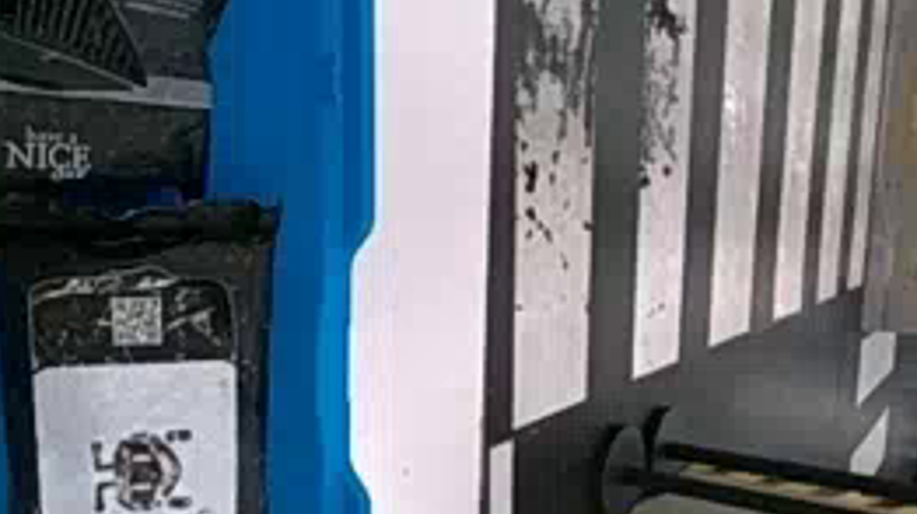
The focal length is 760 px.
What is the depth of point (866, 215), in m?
5.367
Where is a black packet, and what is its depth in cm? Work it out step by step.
Location: (138, 291)
Opposite edges: (7, 409), (262, 402)
Size in the image = √((262 - 7)² + (409 - 402)²) = 255 px
Physical size ≈ 7.5 cm
Depth = focal length · physical size / size in the image = 760 · 7.5 / 255 = 22.4 cm
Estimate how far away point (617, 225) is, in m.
2.294
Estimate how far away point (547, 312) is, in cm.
202.9
